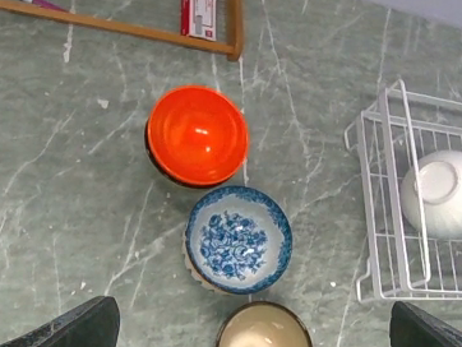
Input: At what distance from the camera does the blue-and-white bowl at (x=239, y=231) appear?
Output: 58.6 centimeters.
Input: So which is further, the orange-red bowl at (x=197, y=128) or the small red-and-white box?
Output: The small red-and-white box.
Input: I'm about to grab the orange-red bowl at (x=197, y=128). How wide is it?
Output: 11.2 centimeters.
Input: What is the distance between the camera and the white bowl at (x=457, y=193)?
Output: 60.0 centimeters.
